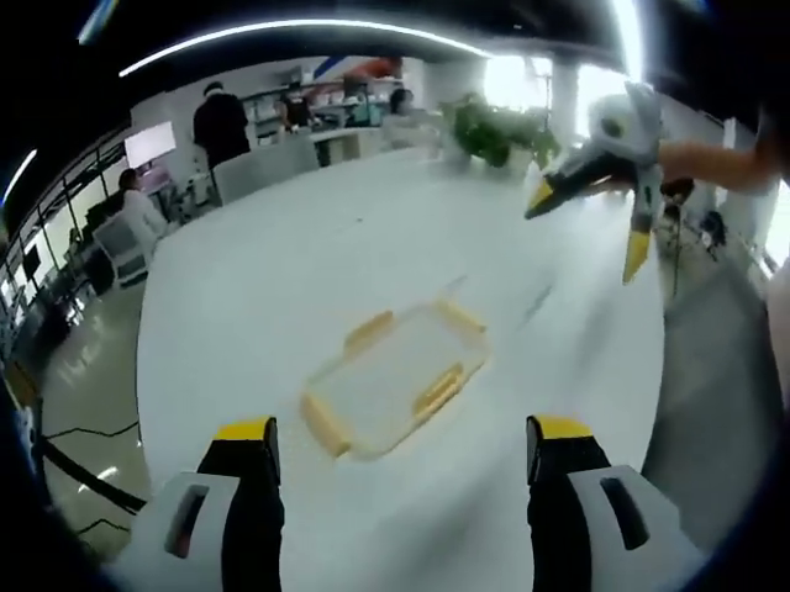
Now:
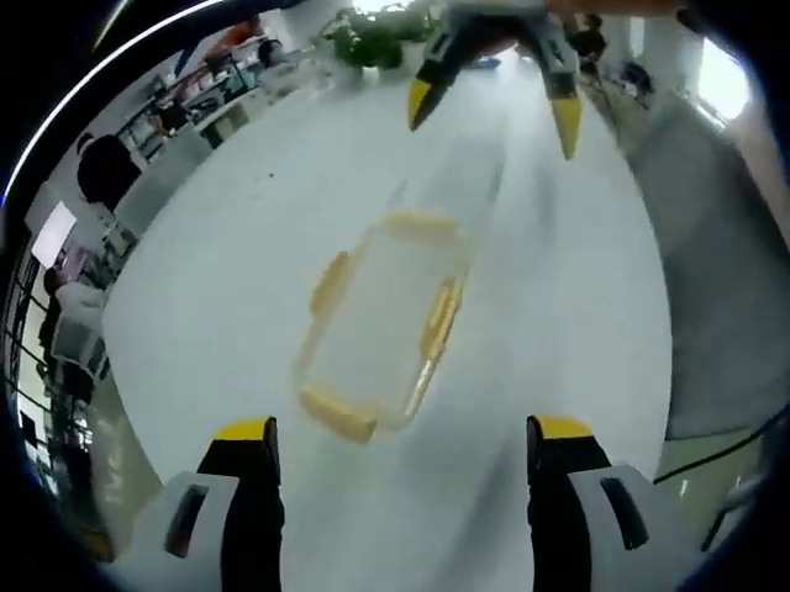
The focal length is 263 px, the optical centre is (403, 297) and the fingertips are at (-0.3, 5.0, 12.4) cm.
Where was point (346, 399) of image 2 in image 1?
[336, 419]
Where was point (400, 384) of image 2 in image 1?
[384, 427]
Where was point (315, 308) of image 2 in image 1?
[348, 344]
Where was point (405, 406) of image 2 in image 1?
[381, 444]
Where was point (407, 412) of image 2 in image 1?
[381, 449]
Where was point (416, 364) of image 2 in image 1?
[404, 417]
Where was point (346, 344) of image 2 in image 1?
[358, 380]
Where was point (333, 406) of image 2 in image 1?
[324, 419]
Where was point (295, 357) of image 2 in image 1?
[314, 370]
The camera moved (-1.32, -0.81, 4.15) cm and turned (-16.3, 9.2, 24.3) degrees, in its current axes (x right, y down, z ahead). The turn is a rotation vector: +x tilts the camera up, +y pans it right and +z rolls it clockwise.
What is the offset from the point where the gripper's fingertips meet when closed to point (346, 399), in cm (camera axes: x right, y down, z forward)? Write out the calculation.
In image 1: (336, 419)
Lens distortion: too large to triangulate
Depth by eye ~ 18.8 cm
Right of the camera ~ -4.4 cm
Down from the camera ~ 7.9 cm
From the fingertips = (right, down, depth) - fingertips = (-4.4, 7.9, 18.8) - (-0.3, 5.0, 12.4) = (-4.1, 2.9, 6.4) cm
Between the fingers? no
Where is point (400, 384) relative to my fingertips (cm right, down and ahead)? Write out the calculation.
In image 1: (384, 427)
Lens distortion: too large to triangulate
Depth by eye ~ 18.7 cm
Right of the camera ~ -0.2 cm
Down from the camera ~ 6.4 cm
From the fingertips = (right, down, depth) - fingertips = (-0.2, 6.4, 18.7) - (-0.3, 5.0, 12.4) = (0.1, 1.4, 6.3) cm
Between the fingers? no
